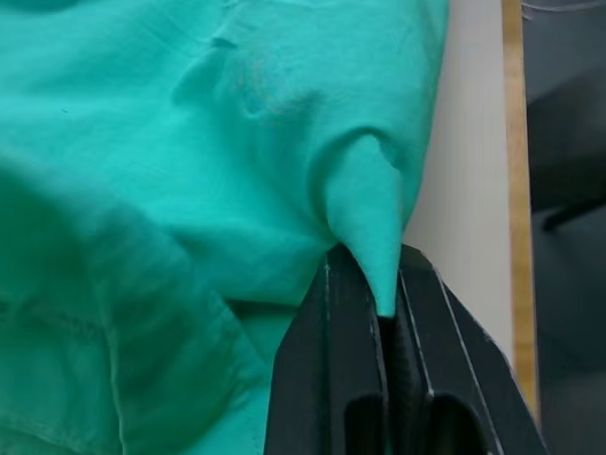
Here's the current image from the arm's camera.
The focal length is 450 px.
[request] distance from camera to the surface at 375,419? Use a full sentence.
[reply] The distance between the lens and the surface at 375,419 is 0.060 m.
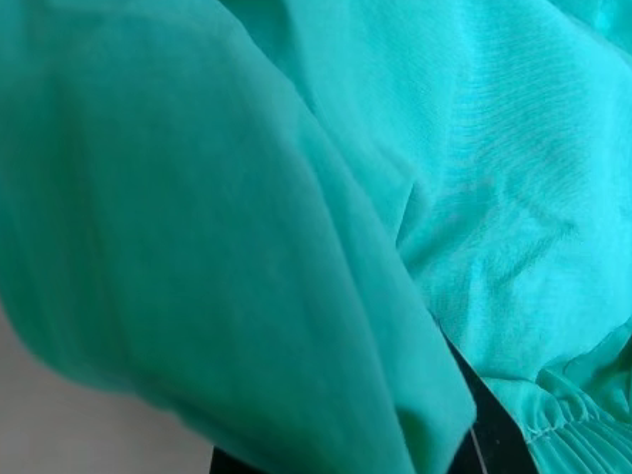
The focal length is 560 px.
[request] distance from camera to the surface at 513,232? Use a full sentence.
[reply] The distance between the lens and the surface at 513,232 is 0.099 m.
